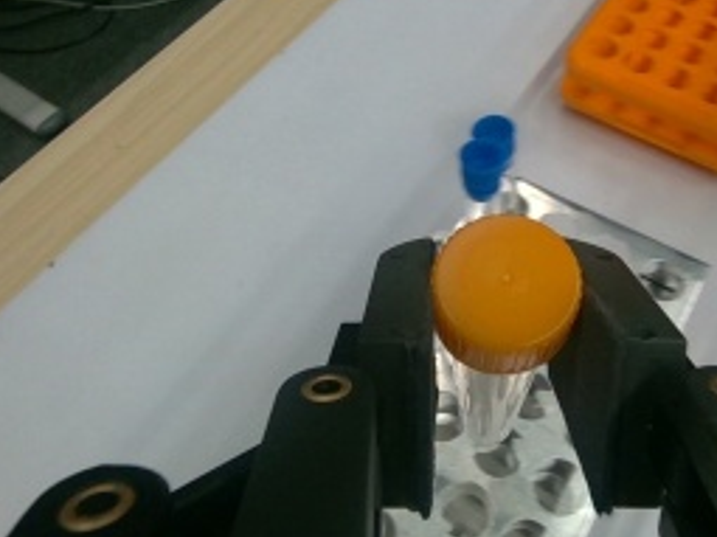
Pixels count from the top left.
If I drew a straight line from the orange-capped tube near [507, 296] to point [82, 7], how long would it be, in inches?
69.2 in

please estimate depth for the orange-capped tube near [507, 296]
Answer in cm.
8.9 cm

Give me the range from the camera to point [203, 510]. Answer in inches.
2.7 in

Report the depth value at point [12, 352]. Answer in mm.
346 mm

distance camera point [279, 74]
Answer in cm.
41.9 cm

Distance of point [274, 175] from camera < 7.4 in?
no

